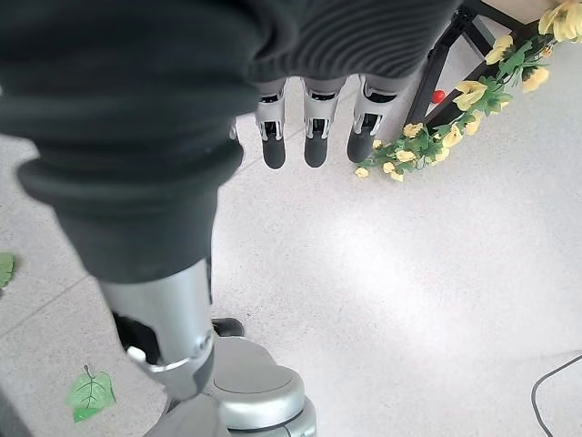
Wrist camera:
1. Depth estimate for the spot at [231, 405], please.
A. 1.08 m
B. 0.51 m
C. 0.24 m
C.
2. depth from camera for the spot at [470, 245]
A. 0.40 m
B. 1.01 m
C. 0.64 m
C.
3. i need the depth for the spot at [387, 222]
A. 1.26 m
B. 0.32 m
C. 0.63 m
C.
4. camera to the spot at [485, 214] distance pls
A. 1.82 m
B. 1.10 m
C. 0.40 m
D. 0.66 m
D.
5. For this image, determine the depth of the spot at [561, 65].
A. 0.37 m
B. 0.81 m
B.
